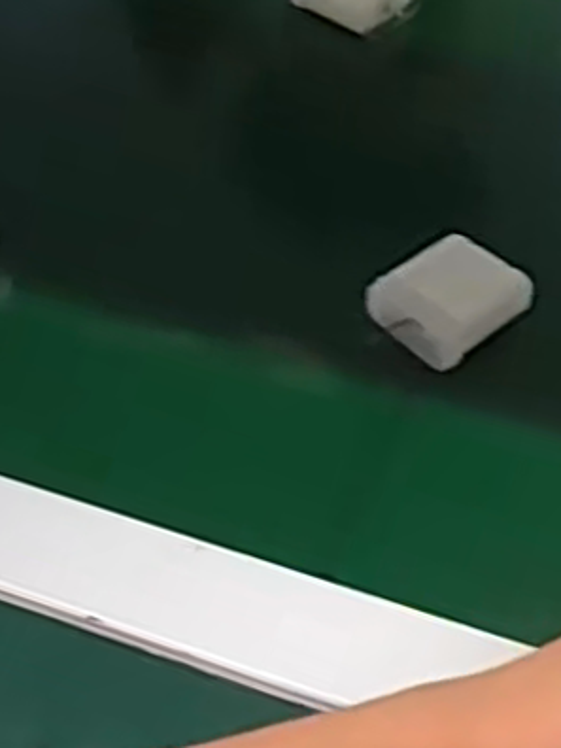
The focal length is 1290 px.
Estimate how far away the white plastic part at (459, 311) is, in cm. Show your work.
Edge pixels: (394, 340), (498, 256)
Physical size ≈ 5.0 cm
Size in the image = √((498 − 394)² + (340 − 256)²) = 134 px
Distance from the camera = focal length × physical size ÷ size in the image = 1290 × 5.0 ÷ 134 = 48.1 cm
